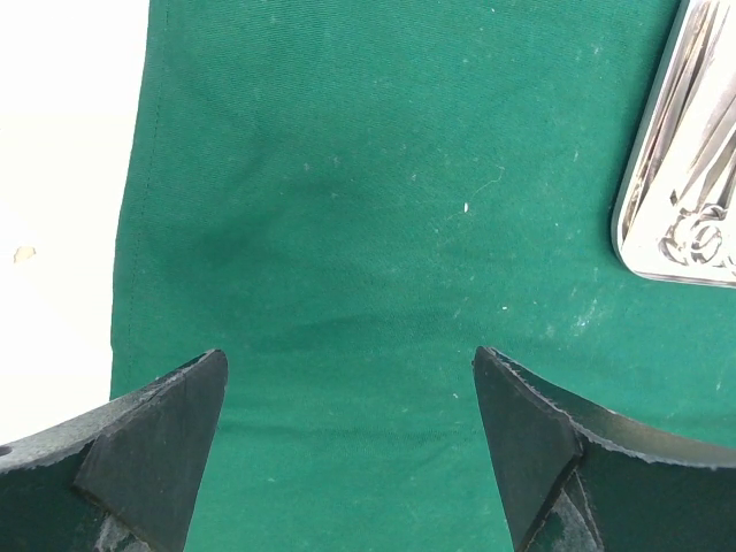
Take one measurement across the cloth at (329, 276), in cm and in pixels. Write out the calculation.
Actual span ≈ 26.7 cm
Opposite edges: (115, 276), (636, 276)
Span in the image = 636 − 115 = 521 px
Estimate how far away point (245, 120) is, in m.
0.180
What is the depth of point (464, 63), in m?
0.194
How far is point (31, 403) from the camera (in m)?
0.197
